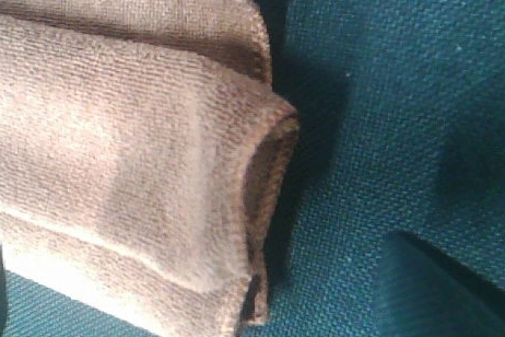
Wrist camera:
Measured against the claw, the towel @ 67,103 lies left.
